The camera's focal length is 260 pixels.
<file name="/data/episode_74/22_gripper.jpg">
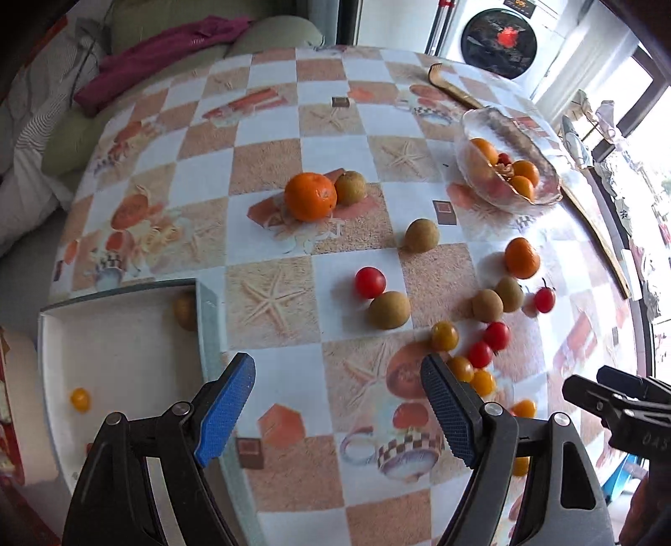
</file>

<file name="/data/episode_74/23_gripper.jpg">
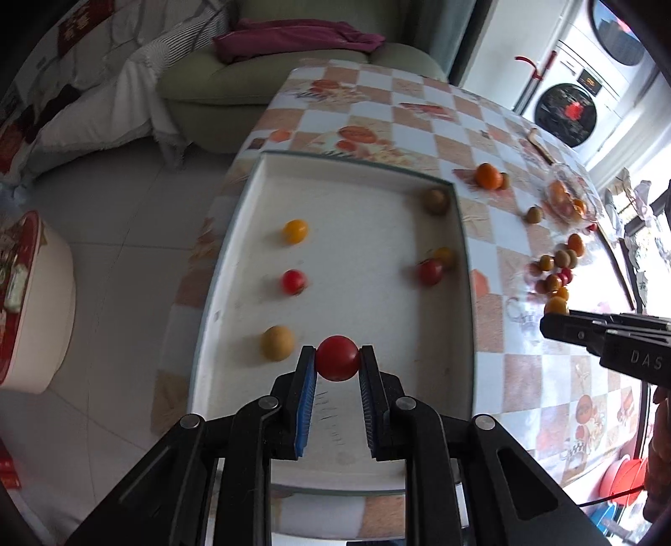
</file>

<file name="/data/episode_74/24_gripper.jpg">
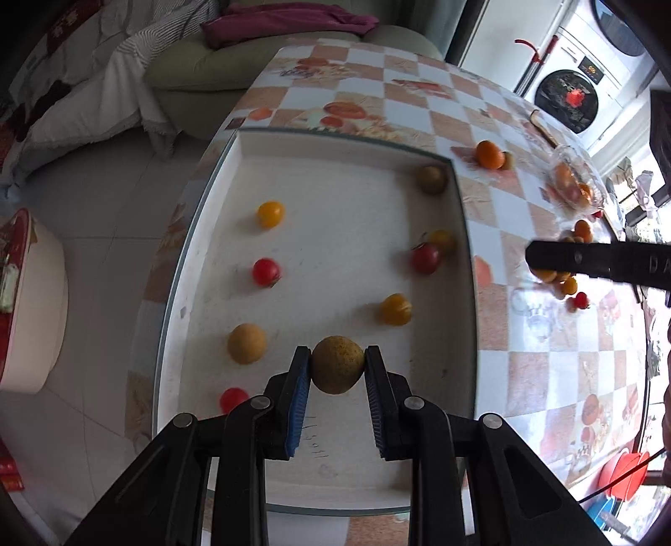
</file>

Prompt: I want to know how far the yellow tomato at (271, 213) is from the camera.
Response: 187 millimetres

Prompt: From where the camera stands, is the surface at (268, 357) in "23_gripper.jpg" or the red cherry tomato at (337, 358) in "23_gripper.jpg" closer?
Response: the red cherry tomato at (337, 358) in "23_gripper.jpg"

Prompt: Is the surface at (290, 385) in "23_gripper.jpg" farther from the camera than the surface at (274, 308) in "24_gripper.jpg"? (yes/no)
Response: no

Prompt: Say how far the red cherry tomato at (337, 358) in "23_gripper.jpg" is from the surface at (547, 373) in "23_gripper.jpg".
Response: 273 millimetres

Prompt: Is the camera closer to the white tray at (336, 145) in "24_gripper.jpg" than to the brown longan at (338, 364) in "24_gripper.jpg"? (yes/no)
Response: no

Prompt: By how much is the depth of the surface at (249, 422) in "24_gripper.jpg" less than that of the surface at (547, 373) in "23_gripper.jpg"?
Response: 146 millimetres

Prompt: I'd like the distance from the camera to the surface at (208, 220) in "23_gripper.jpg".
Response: 240 millimetres

